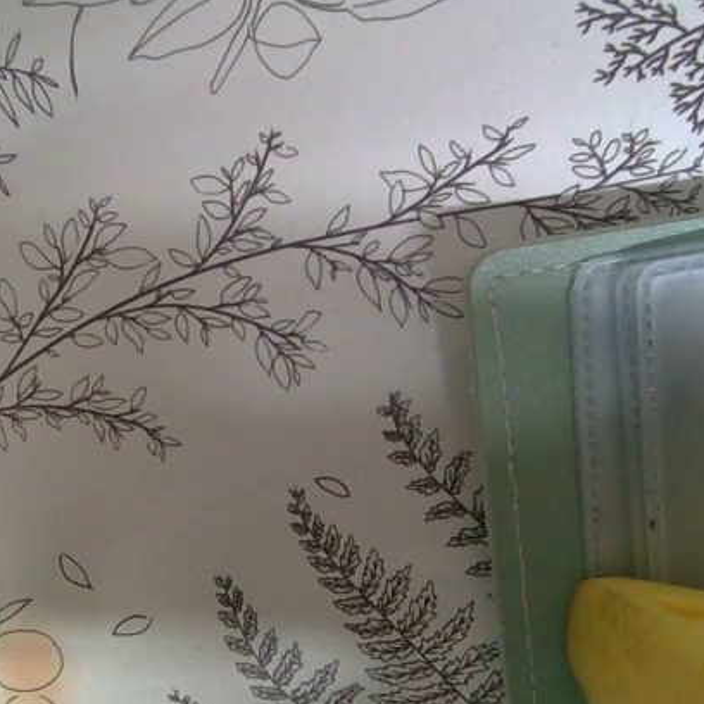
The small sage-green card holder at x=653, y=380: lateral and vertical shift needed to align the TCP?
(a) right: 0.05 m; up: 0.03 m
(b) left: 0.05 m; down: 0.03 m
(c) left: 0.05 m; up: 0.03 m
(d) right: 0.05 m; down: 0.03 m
(a) right: 0.05 m; up: 0.03 m
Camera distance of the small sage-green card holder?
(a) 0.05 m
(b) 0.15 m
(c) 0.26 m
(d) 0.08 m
(d) 0.08 m
